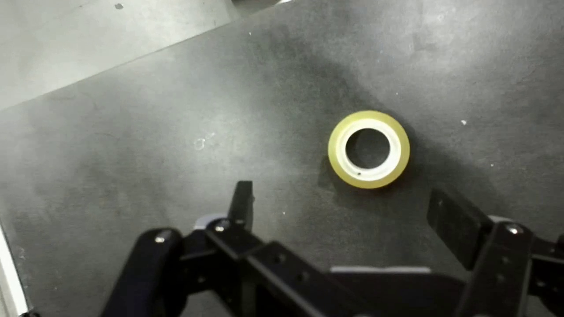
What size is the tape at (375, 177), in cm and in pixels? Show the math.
Real span ≈ 4.6 cm
Edge pixels: (328, 149), (409, 149)
Span in pixels = 409 - 328 = 81 px
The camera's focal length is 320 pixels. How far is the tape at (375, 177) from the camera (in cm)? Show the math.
Distance from the camera = focal length * real span / span in pixels = 320 * 4.6 / 81 = 18.2 cm
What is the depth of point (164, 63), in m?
0.231
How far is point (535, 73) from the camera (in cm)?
17.3
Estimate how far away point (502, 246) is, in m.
0.097
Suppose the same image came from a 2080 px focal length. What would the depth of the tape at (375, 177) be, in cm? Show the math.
Distance from the camera = focal length * real span / span in pixels = 2080 * 4.6 / 81 = 118.1 cm
